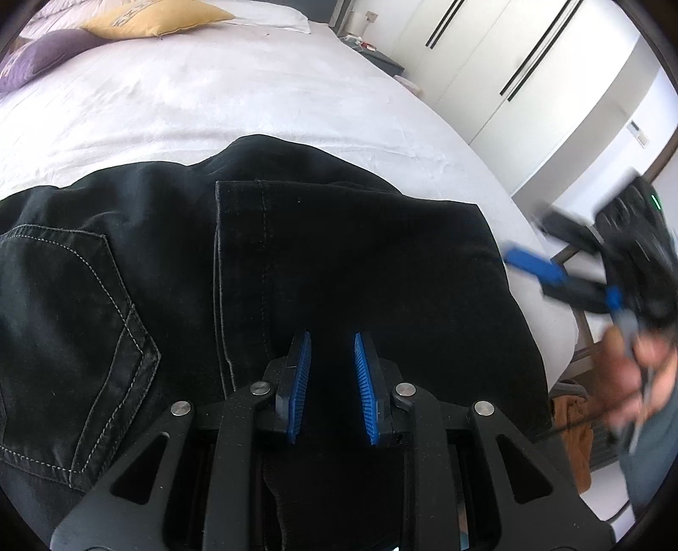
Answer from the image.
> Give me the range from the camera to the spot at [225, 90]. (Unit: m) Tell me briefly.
Maybe 0.337 metres.
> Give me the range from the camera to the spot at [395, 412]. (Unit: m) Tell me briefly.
Maybe 0.074 metres.
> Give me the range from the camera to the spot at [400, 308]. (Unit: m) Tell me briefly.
Maybe 0.185 metres.
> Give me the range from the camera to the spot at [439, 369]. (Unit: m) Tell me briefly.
Maybe 0.171 metres.
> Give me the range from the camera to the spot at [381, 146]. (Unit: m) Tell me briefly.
Maybe 0.391 metres.
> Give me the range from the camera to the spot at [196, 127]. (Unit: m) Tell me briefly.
Maybe 0.264 metres.
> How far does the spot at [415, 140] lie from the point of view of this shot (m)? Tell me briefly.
Maybe 0.464 metres.
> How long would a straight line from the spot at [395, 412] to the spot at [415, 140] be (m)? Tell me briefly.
Around 0.523 metres, point to point.
